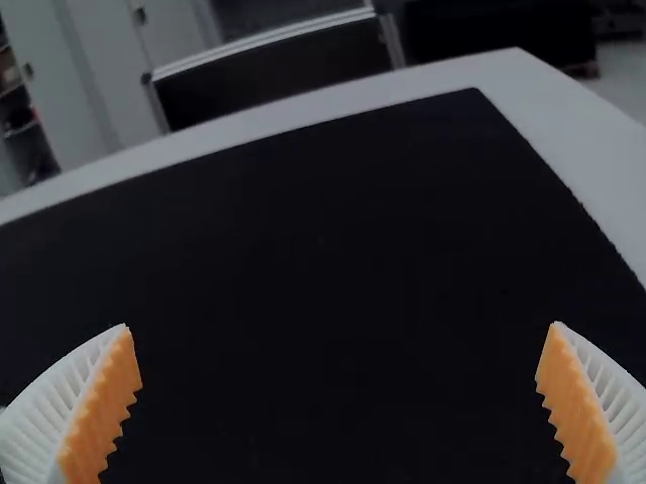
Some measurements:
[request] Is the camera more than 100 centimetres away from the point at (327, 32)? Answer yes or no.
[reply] yes
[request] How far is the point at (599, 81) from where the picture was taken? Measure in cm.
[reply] 300.7 centimetres
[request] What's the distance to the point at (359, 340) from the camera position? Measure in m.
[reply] 0.408 metres
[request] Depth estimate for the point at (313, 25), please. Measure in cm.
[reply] 155.1 centimetres
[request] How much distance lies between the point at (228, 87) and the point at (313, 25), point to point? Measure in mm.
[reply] 326 millimetres
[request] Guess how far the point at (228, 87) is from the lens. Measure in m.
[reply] 1.642 metres
